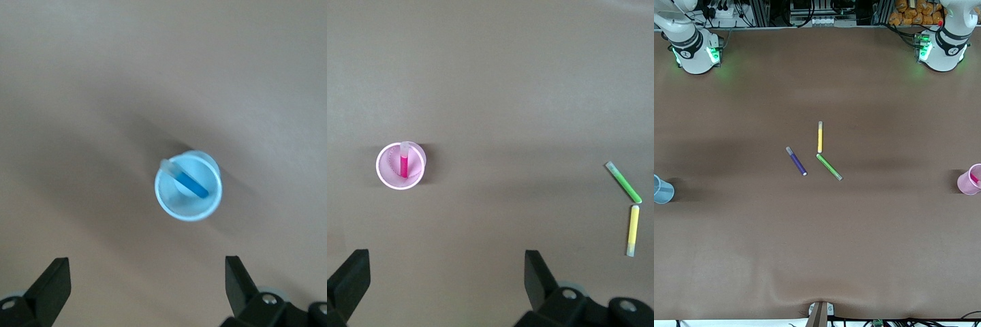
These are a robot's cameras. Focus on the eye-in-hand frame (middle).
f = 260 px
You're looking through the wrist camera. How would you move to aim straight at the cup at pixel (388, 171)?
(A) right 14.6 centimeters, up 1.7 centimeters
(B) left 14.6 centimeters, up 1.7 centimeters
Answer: B
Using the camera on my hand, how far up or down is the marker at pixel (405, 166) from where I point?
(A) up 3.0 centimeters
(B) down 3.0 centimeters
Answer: A
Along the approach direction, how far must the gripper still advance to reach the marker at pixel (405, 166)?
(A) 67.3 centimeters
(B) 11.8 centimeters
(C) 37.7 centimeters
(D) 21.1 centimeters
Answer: C
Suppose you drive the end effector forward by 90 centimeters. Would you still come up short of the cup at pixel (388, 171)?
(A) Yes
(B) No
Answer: B
